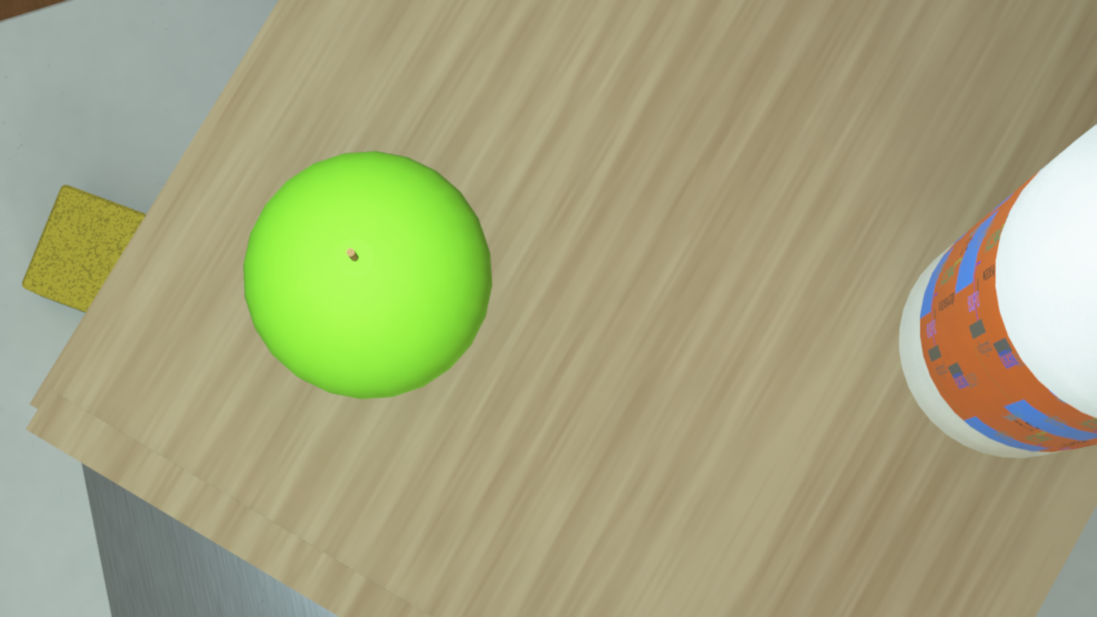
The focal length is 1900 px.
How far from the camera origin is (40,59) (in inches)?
44.37

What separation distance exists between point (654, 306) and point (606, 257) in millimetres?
23

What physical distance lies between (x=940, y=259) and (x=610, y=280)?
0.11 metres

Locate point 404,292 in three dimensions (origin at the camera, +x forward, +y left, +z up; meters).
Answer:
(0.565, 0.043, 0.005)

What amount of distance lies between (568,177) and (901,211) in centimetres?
11.2

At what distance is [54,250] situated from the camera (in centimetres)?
107.5

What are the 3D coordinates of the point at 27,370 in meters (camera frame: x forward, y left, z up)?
(1.103, 0.303, -0.036)

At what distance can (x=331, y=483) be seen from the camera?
62.7cm

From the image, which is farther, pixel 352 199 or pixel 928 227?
pixel 928 227

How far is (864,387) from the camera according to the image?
62.8 cm

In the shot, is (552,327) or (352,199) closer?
(352,199)

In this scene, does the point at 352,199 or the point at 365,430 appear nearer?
the point at 352,199

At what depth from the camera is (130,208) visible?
1.08 meters

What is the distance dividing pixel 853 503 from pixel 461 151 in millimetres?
175

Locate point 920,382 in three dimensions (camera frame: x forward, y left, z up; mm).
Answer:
(606, -119, -24)

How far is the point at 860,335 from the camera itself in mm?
630

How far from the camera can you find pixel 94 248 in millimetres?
1074

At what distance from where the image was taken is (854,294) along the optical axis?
632 millimetres

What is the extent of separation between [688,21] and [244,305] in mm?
178

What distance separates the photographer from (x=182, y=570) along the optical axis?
1086 millimetres

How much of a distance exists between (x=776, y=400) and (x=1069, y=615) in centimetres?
51.7
